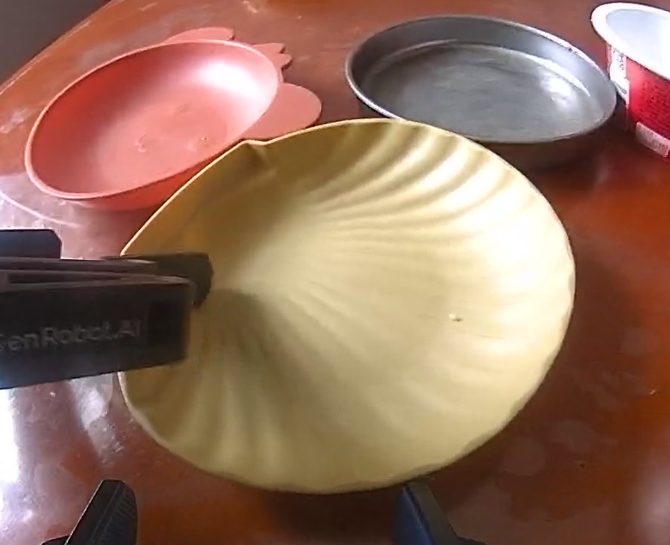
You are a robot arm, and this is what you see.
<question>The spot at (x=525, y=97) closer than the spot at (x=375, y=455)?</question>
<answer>nope</answer>
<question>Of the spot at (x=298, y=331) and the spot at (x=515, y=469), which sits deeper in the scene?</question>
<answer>spot at (x=298, y=331)</answer>
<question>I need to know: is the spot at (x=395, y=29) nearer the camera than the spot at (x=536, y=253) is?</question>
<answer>nope</answer>
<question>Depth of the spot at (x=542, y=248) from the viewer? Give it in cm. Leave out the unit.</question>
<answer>16.2</answer>
